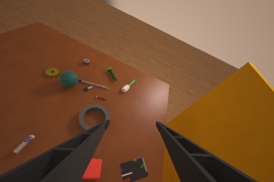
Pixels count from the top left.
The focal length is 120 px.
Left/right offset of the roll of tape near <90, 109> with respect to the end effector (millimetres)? left by 161 millimetres
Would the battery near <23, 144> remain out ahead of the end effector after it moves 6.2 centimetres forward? yes
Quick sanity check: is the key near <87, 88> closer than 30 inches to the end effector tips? yes
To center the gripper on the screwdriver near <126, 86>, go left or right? left
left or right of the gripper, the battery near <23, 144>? left
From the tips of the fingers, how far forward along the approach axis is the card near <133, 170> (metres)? 0.208 metres
